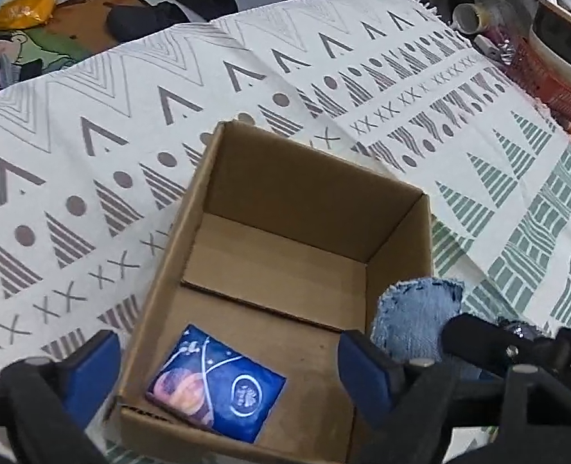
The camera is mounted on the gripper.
Q: Find a patterned cloth and give the pixel. Format: JSON
A: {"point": [44, 182]}
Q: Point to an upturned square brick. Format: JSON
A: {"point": null}
